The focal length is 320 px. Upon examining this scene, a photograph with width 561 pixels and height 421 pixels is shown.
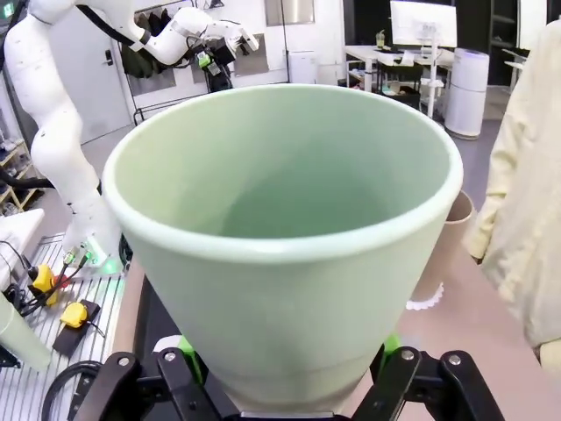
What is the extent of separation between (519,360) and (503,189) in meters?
0.443

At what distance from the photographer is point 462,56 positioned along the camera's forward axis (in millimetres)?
2340

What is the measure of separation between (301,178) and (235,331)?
7.2 cm

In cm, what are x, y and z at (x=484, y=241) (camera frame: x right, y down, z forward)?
(49.8, 5.8, 67.3)

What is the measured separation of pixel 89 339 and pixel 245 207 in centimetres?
66.0

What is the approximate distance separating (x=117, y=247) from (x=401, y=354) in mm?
808

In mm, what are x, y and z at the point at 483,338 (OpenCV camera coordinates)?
(280, 167, 358)

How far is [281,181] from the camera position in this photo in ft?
0.404

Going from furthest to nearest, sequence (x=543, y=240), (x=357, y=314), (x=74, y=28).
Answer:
(x=74, y=28) → (x=543, y=240) → (x=357, y=314)

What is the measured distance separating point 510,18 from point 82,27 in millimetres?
5956

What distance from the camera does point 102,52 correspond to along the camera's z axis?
3106 mm

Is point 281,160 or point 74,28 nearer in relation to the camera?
point 281,160

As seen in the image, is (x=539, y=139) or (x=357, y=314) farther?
(x=539, y=139)

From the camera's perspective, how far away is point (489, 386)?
303 millimetres

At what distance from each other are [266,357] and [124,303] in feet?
1.606

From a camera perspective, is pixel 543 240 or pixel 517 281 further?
pixel 517 281

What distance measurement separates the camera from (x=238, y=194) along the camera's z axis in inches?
4.81

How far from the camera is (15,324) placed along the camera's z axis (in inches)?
17.25

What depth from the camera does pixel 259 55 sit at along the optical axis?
3.691 meters

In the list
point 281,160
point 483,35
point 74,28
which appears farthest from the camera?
point 483,35

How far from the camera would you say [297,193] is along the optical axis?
0.411 feet

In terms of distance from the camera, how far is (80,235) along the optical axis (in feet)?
2.292

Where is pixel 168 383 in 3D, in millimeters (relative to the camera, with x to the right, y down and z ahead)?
(-34, 50, 83)
